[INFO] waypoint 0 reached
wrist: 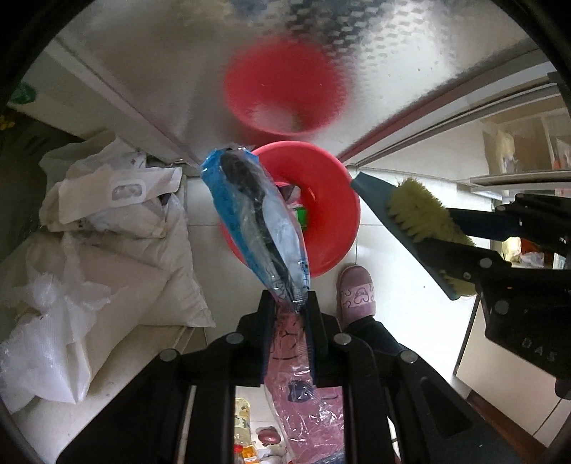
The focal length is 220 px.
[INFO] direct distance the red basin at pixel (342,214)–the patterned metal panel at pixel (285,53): 28.7 cm
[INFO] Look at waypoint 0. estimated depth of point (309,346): 7.9 cm
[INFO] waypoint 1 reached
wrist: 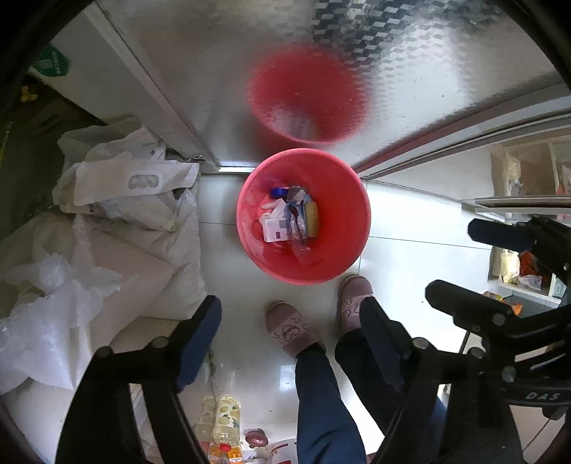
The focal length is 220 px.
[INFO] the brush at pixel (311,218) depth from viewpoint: 51.1 cm
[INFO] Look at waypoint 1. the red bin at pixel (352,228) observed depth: 38.8 cm
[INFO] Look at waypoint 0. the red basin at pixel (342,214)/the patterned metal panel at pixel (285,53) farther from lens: the red basin
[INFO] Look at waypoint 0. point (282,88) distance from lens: 17.1 cm
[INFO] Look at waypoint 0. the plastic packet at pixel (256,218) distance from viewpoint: 8.7 cm
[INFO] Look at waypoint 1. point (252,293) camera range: 53.7 cm
